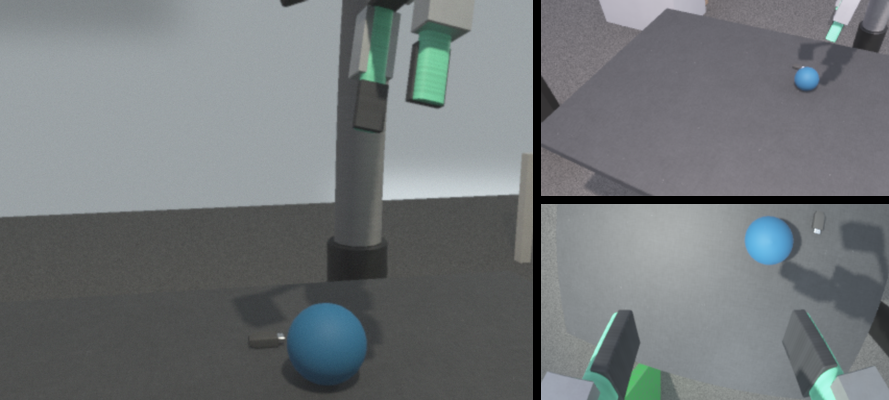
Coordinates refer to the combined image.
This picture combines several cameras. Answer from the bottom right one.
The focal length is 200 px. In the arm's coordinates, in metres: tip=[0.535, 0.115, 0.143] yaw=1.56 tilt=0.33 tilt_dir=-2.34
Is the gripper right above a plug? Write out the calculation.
Plug: at (817, 222)
Where the gripper would land: (739, 259)
Offset right in the picture ≈ 0.117 m
Offset up in the picture ≈ 0.068 m
Picture right, in the arm's axes = (cos(yaw), sin(yaw)) = (cos(1.56), sin(1.56)) = (0.011, 1.000)
Picture up, in the arm's axes = (-sin(yaw), cos(yaw)) = (-1.000, 0.011)
Move = offset right · picture right + offset up · picture up = 0.117 · (0.011, 1.000) + 0.068 · (-1.000, 0.011) = (-0.067, 0.118) m
New position = tip + move = (0.535, 0.115) + (-0.067, 0.118) = (0.468, 0.233) m
Length of the move = √((-0.067)² + 0.118²) = 0.136 m
Lined up (within 0.02 m)? 0.136 ≥ 0.02, so no
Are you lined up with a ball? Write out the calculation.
Ball: at (768, 240)
Where the gripper would land: (739, 259)
Offset right in the picture ≈ 0.038 m
Offset up in the picture ≈ 0.037 m
Picture right, in the arm's axes = (cos(yaw), sin(yaw)) = (cos(1.56), sin(1.56)) = (0.011, 1.000)
Picture up, in the arm's axes = (-sin(yaw), cos(yaw)) = (-1.000, 0.011)
Move = offset right · picture right + offset up · picture up = 0.038 · (0.011, 1.000) + 0.037 · (-1.000, 0.011) = (-0.037, 0.038) m
New position = tip + move = (0.535, 0.115) + (-0.037, 0.038) = (0.498, 0.153) m
Length of the move = √((-0.037)² + 0.038²) = 0.053 m
Lined up (within 0.02 m)? 0.053 ≥ 0.02, so no
